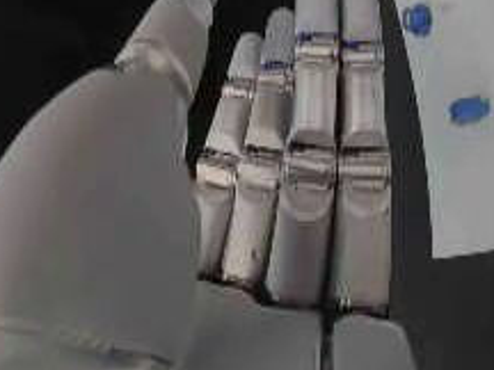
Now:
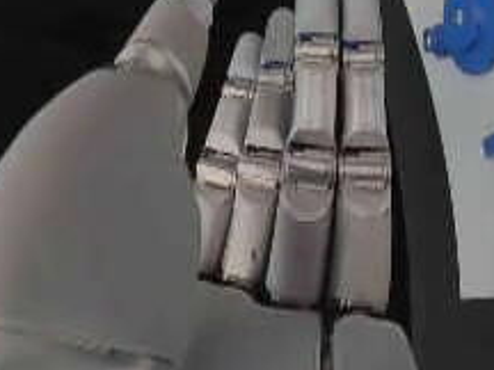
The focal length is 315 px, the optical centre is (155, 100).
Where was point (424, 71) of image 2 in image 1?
[404, 47]
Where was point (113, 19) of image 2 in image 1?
out of view
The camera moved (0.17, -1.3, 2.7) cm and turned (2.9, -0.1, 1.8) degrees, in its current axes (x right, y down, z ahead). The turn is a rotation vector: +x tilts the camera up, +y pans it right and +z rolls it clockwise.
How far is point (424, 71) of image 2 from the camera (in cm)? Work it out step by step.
Same point in image 1: (404, 47)
Lens distortion: too large to triangulate
Depth by eye ≈ 20.1 cm
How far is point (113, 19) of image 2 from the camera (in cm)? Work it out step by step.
Same point in image 1: out of view, so can't triangulate
Depth by eye ≈ 83.5 cm
